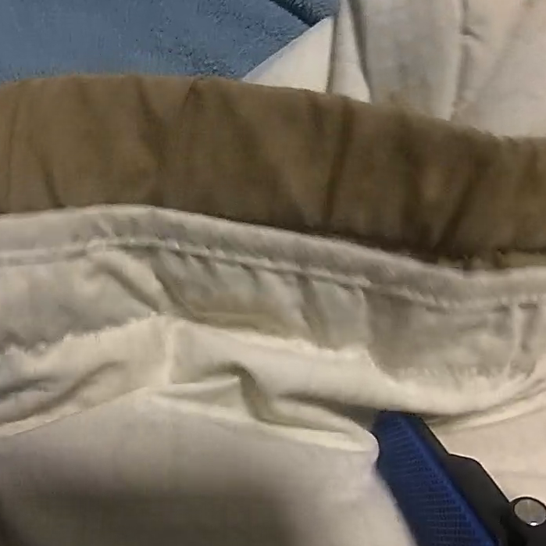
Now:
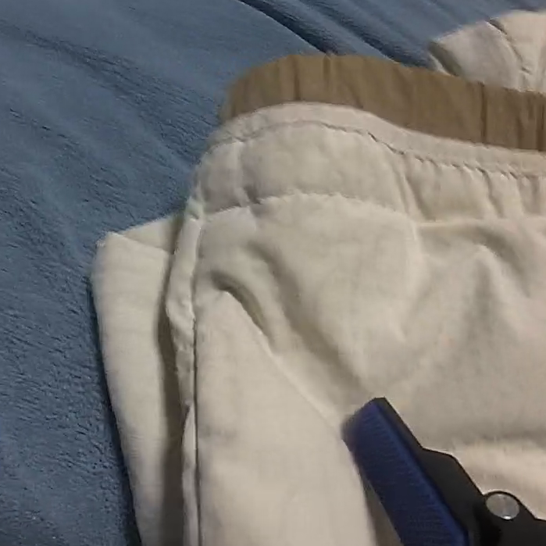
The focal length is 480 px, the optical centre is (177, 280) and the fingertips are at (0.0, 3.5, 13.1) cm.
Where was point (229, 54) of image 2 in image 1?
[97, 4]
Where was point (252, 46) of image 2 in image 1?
out of view
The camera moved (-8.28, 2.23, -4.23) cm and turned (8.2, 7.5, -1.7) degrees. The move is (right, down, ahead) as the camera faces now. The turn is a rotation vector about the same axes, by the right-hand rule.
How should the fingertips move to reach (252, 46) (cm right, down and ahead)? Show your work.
Match in image 1: out of view, so can't triangulate
Depth ≈ 23.3 cm
Right of the camera ≈ 4.1 cm
Down from the camera ≈ -12.5 cm
Offset = (right, down, depth) - fingertips = (4.1, -12.5, 23.3) - (0.0, 3.5, 13.1) = (4.1, -16.0, 10.2) cm
Would the fingertips close on that exact spot? no
